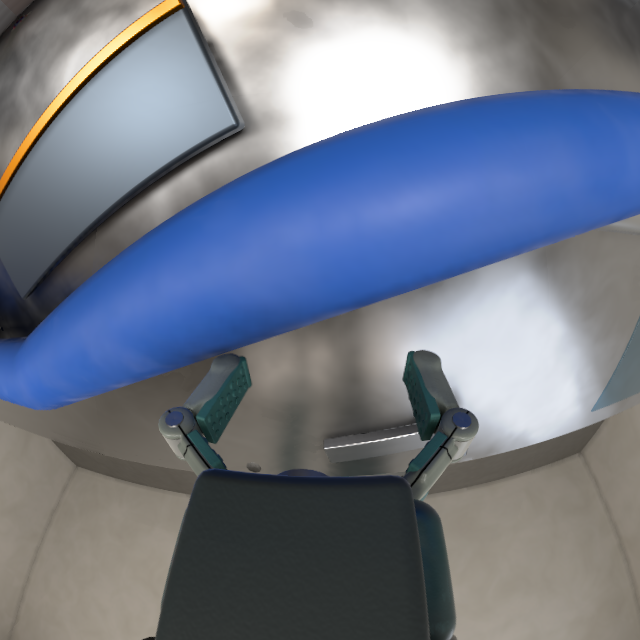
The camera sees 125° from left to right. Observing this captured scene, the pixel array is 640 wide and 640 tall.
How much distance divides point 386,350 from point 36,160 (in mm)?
291

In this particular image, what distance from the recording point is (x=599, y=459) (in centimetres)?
168.7

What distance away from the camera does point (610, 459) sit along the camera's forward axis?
5.028 feet

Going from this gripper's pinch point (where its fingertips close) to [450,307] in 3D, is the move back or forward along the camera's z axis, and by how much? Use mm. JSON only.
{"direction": "forward", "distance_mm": 64}

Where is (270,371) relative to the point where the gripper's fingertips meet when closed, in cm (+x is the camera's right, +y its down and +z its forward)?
(-3.8, 2.0, 9.8)

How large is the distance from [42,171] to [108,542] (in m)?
3.462

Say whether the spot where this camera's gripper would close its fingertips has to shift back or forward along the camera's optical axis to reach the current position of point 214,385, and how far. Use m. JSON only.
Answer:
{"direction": "back", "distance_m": 0.021}

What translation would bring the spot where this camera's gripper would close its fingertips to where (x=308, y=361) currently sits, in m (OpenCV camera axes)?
(-0.009, 0.011, 0.091)

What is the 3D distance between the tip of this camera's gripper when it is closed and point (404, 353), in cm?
10.5

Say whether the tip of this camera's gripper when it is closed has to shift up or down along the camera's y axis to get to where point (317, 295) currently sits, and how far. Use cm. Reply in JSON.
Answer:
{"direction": "up", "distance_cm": 2.6}

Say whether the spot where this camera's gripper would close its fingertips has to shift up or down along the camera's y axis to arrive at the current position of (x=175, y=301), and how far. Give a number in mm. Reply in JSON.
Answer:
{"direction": "up", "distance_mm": 24}

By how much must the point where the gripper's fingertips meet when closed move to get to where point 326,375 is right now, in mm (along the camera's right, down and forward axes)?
(4, 23, 98)

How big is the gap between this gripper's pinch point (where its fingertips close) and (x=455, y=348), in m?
0.129

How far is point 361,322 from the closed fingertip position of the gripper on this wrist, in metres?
0.079

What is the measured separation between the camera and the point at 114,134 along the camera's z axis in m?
0.112

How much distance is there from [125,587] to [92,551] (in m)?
0.601

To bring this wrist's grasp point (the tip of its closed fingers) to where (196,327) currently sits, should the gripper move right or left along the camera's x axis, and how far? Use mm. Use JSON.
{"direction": "left", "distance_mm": 40}

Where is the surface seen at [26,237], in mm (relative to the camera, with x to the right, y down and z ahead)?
(-232, -65, 141)

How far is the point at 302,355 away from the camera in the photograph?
207 millimetres

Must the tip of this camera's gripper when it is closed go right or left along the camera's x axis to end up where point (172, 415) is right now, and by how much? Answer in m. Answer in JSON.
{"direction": "left", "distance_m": 0.049}
